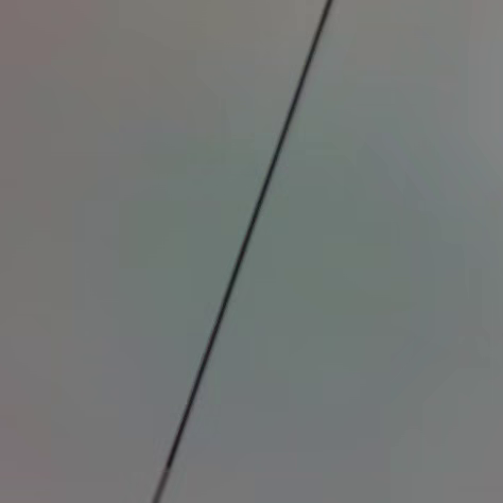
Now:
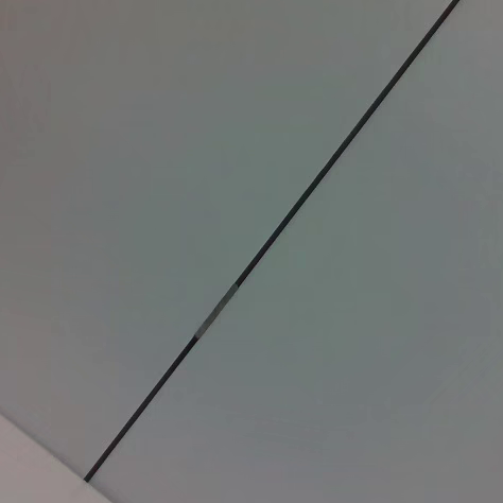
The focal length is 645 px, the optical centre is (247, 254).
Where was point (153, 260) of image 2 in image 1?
[75, 471]
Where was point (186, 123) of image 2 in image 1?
[70, 325]
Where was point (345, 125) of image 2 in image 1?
[221, 282]
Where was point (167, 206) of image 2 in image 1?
[74, 412]
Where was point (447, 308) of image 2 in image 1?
[363, 422]
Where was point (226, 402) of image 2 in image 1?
out of view
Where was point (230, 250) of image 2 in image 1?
[149, 435]
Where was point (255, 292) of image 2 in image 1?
[185, 468]
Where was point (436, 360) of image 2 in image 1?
[370, 475]
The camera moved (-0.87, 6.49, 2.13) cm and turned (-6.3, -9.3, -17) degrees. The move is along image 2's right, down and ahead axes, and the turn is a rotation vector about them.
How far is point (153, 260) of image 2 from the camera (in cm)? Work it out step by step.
In image 1: (75, 471)
Lens distortion: small
Corrected for the turn = (75, 471) rotated by (6.3, 9.3, 17) degrees = (143, 349)
Disparity in y = 349 - 260 = 89 px
Pixels from centre = 349 - 254 = 95 px
Depth = (focal length × move down - pixels from centre × move ahead) / disparity = (645 × 6.49 - 95 × 2.13) / 89 = (4186.05 - 202.35) / 89 = 3983.7 / 89 = 44.8 cm
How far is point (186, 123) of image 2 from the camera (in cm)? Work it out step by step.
In image 1: (70, 325)
Lens distortion: small
Corrected for the turn = (70, 325) rotated by (6.3, 9.3, 17) degrees = (175, 216)
Disparity in y = 216 - 123 = 93 px
Pixels from centre = 216 - 254 = -38 px
Depth = (focal length × move down - pixels from centre × move ahead) / disparity = (645 × 6.49 - (-38) × 2.13) / 93 = (4186.05 - (-80.94)) / 93 = 4266.99 / 93 = 45.9 cm
